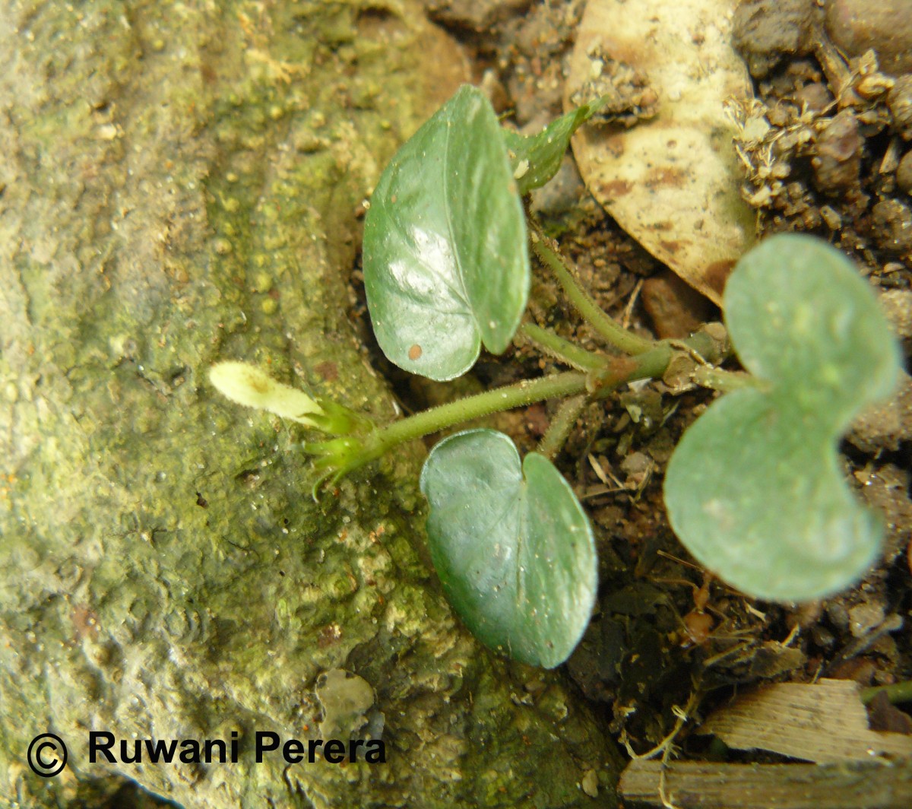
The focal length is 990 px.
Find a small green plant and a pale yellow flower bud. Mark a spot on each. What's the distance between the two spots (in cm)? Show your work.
Small green plant: at (529, 508), depth ≈ 8.5 cm
Pale yellow flower bud: at (263, 392), depth ≈ 8.7 cm
Gap in the image plane ≈ 2.5 cm
Depth gap = 8.7 - 8.5 = 0.2 cm
Total distance = √(gap in the image plane² + depth gap²) = √(2.5² + 0.2²) = 2.5 cm
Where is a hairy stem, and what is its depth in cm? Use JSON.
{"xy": [589, 304], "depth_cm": 9.3}
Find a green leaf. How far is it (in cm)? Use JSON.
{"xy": [785, 429], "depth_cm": 7.1}
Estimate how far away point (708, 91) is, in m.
0.10
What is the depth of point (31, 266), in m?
0.09
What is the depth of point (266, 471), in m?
0.09
